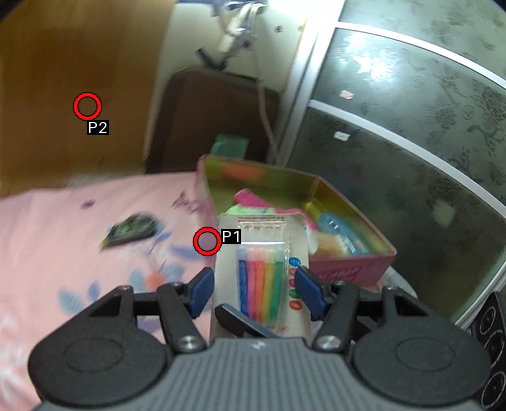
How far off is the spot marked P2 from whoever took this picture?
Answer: Around 32.5 cm
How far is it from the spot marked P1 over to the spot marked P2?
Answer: Around 35.9 cm
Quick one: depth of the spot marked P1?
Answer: Around 29.3 cm
